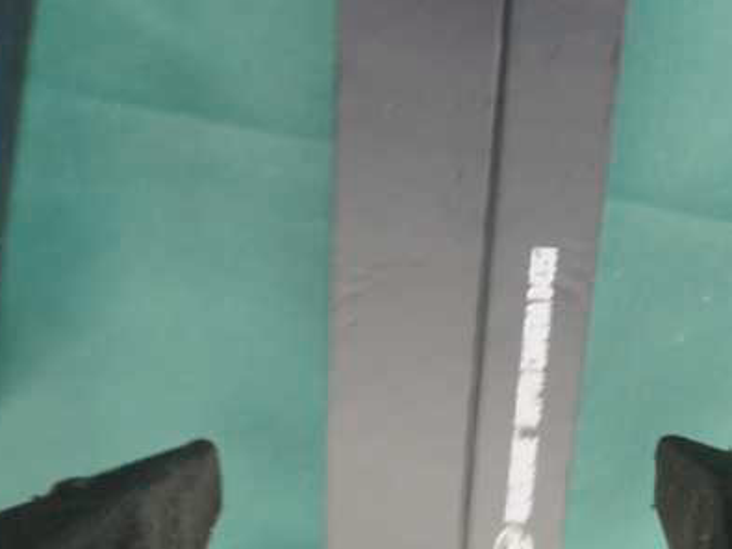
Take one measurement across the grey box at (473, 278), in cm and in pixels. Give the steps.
True span ~ 5.1 cm
Endpoints: (330, 275), (591, 282)
Span in pixels = sqrt((591 - 330)**2 + (282 - 275)**2) = 261 px
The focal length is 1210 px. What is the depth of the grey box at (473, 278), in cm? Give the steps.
Distance = focal length * true span / span in pixels = 1210 * 5.1 / 261 = 23.6 cm
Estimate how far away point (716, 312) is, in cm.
32.9
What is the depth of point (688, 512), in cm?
14.9
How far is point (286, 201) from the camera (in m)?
0.32
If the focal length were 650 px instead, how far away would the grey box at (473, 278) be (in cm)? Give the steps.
Distance = focal length * true span / span in pixels = 650 * 5.1 / 261 = 12.7 cm
